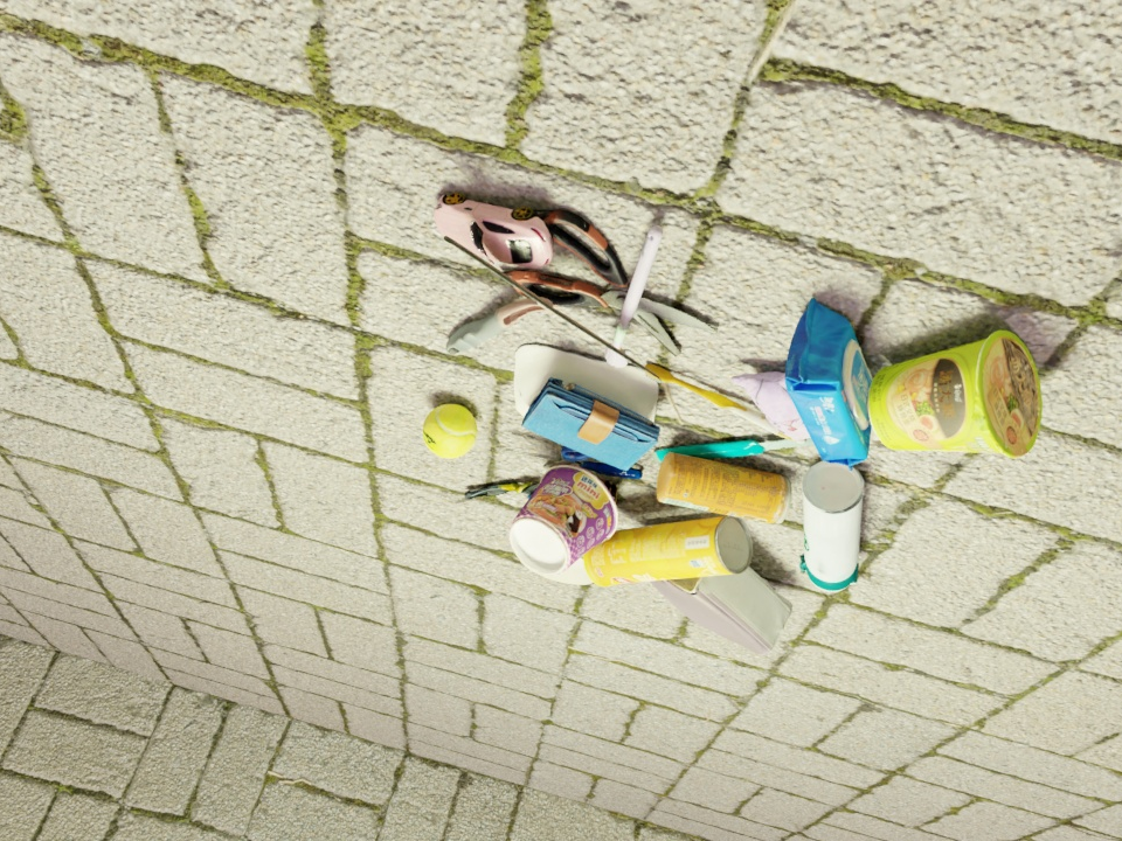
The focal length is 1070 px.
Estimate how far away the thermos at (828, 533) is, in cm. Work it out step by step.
Edges: (834, 463), (832, 591)
Real span across the line of sight: about 15.0 cm
Span in the image = sqrt((834 - 832)^2 + (591 - 463)^2) = 128 px
Distance = focal length * real span / span in the image = 1070 * 15.0 / 128 = 125.4 cm
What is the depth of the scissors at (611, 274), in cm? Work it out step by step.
Edges: (505, 268), (711, 328)
Real span across the line of sight: about 20.3 cm
Span in the image = sqrt((711 - 505)^2 + (328 - 268)^2) = 215 px
Distance = focal length * real span / span in the image = 1070 * 20.3 / 215 = 101.0 cm
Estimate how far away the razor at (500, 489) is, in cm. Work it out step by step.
Edges: (464, 492), (538, 482)
Real span across the line of sight: about 9.9 cm
Span in the image = sqrt((538 - 464)^2 + (492 - 482)^2) = 75 px
Distance = focal length * real span / span in the image = 1070 * 9.9 / 75 = 141.2 cm
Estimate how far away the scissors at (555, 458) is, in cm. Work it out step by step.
Edges: (497, 460), (639, 467)
Real span across the line of sight: about 17.1 cm
Span in the image = sqrt((639 - 497)^2 + (467 - 460)^2) = 142 px
Distance = focal length * real span / span in the image = 1070 * 17.1 / 142 = 128.9 cm
